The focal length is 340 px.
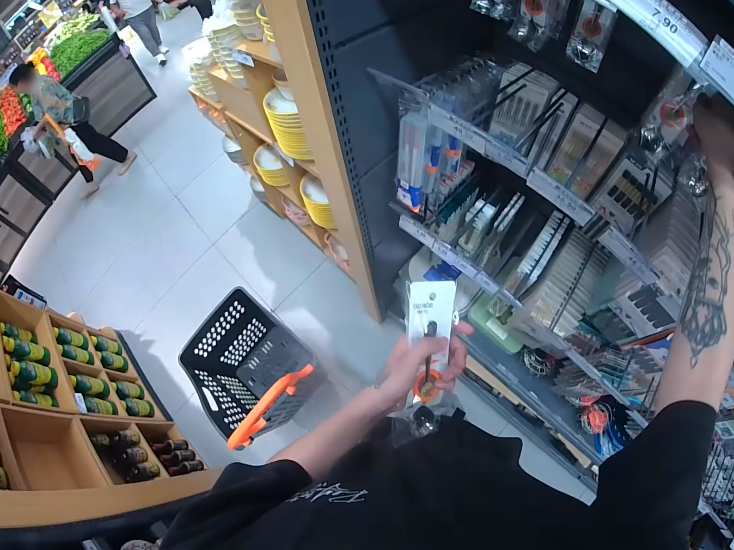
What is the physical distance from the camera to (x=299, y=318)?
1.629 meters

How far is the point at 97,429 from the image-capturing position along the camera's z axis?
2.995 feet

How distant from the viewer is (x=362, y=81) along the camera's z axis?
1.553 feet

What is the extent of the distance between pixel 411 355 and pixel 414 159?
0.401 m

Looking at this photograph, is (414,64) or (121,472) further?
(121,472)

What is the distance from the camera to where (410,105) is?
0.528 m

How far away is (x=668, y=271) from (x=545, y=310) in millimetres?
389

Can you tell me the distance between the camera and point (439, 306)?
0.385 metres

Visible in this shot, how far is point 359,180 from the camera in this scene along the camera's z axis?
678mm

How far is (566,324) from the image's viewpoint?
0.703 meters

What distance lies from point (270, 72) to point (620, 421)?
158.3 cm

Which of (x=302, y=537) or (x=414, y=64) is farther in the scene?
(x=414, y=64)

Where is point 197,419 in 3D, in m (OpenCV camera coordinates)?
(-0.929, 0.774, 1.538)

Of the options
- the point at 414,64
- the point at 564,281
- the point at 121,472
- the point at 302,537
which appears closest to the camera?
the point at 302,537

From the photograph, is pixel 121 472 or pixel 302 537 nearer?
pixel 302 537

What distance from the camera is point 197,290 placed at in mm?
1794

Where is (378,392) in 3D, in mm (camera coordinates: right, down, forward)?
(13, 134, 370)

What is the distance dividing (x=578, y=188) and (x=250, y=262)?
163.2cm

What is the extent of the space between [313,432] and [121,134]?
3.494 meters

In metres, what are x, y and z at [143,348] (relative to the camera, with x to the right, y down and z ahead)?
(-1.370, 0.434, 1.692)

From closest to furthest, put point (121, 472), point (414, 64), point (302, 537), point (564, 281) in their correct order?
point (302, 537)
point (414, 64)
point (564, 281)
point (121, 472)

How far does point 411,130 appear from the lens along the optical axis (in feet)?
1.843

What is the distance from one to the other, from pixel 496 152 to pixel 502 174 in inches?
17.90
